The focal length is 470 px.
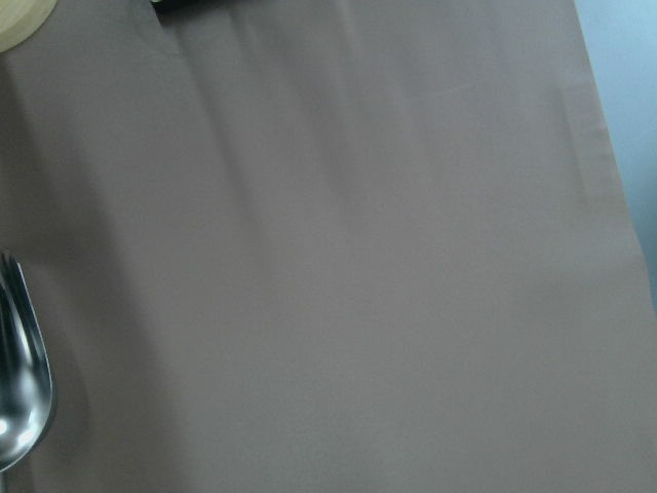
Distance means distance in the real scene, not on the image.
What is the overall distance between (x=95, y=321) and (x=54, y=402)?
0.060m

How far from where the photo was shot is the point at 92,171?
0.353m

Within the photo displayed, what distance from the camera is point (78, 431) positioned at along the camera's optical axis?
1.158 ft

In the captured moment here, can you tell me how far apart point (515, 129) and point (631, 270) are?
15.8cm

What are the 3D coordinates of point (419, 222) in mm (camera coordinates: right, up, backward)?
(72, 18, -383)

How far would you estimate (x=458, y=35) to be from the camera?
0.386m

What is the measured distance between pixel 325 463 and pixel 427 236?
0.648ft

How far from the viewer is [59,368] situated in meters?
0.352

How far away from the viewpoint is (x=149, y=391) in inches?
14.12

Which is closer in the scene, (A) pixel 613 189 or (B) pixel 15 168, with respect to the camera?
(B) pixel 15 168

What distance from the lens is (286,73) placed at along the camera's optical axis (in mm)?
370

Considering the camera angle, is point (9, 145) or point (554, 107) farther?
point (554, 107)

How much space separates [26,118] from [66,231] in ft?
0.287

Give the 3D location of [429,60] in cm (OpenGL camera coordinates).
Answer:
(8.1, 14.9, -38.4)

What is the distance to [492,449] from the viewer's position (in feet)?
1.284

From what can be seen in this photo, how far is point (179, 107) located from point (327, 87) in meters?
0.115

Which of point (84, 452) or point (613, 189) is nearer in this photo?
point (84, 452)

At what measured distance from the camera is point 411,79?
382mm

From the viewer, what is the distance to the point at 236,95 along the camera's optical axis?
36.6 cm

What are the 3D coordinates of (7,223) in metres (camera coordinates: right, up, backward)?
(-0.236, 0.016, -0.346)

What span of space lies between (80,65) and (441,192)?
293mm
